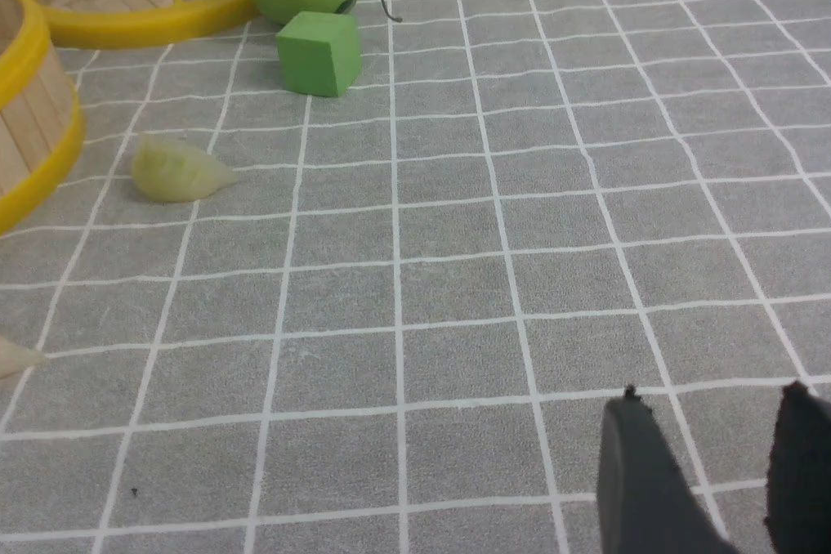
[request] is the green dumpling too wide for a gripper opening of 2 in?
[reply] no
[request] To be horizontally centred in the wrist-camera photo, does the green dumpling need to move right or left?
[reply] right
